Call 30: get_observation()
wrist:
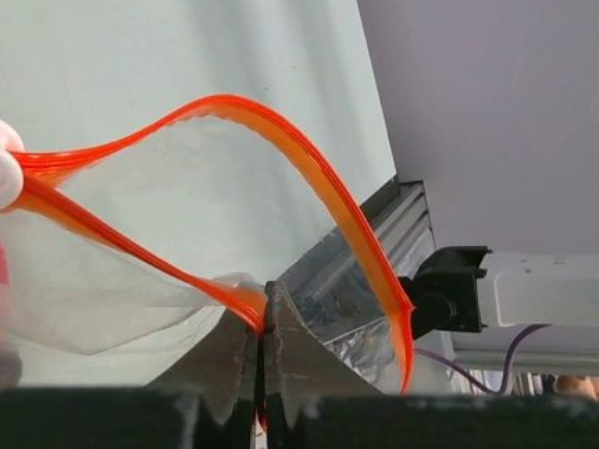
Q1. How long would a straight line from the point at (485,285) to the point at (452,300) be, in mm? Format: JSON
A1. {"answer_mm": 33}

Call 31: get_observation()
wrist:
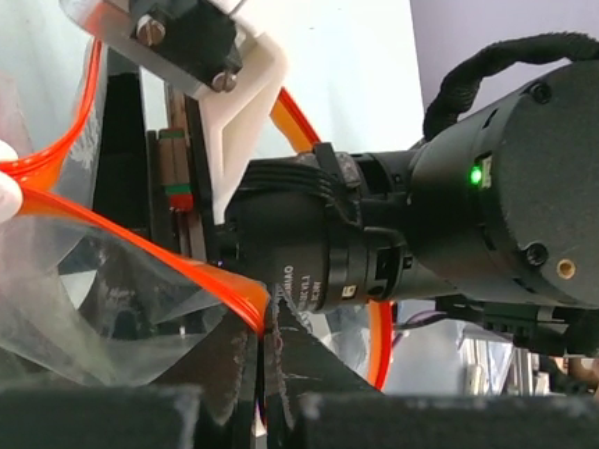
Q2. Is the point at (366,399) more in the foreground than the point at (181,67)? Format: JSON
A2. {"answer": true}

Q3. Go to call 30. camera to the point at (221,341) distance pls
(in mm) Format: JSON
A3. {"answer_mm": 100}

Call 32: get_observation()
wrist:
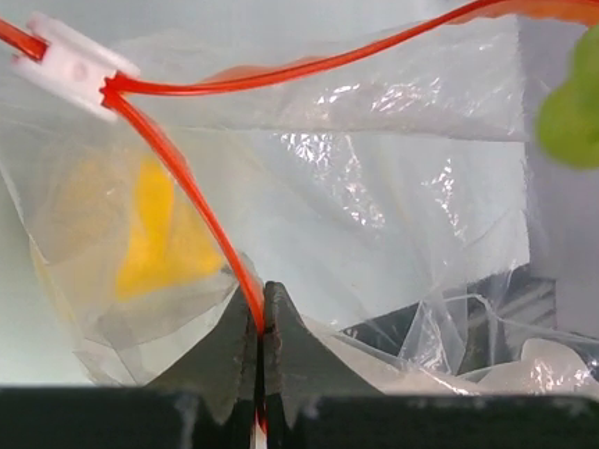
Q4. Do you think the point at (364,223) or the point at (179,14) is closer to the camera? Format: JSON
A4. {"answer": "point at (179,14)"}

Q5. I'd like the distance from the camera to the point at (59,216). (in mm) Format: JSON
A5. {"answer_mm": 271}

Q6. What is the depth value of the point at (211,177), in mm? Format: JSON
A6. {"answer_mm": 360}

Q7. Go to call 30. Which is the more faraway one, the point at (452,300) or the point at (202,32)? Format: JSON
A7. {"answer": "point at (452,300)"}

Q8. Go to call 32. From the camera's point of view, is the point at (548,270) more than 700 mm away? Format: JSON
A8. {"answer": true}

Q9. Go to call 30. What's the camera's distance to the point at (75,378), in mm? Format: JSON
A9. {"answer_mm": 300}

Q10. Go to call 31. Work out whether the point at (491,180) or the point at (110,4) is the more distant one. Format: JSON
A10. {"answer": "point at (491,180)"}

